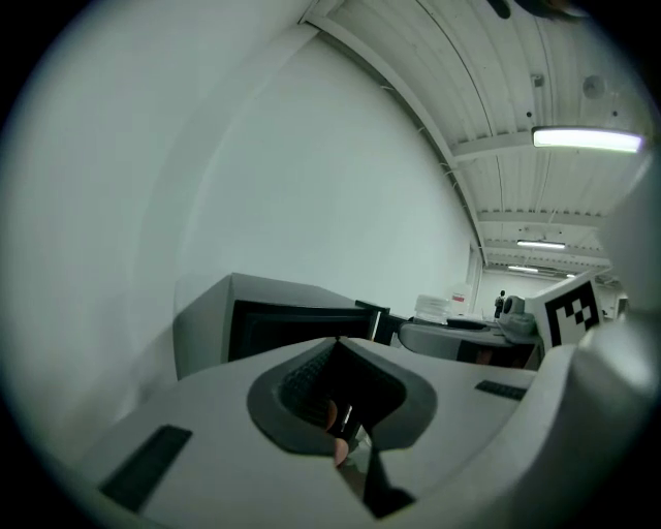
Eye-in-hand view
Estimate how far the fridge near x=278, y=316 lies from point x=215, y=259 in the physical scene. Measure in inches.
15.1 inches
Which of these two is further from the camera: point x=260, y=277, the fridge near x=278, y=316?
point x=260, y=277
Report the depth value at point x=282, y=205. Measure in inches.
23.4 inches
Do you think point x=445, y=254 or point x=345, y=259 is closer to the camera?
point x=345, y=259
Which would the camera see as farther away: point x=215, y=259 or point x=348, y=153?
point x=348, y=153
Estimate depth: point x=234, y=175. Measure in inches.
18.6 inches
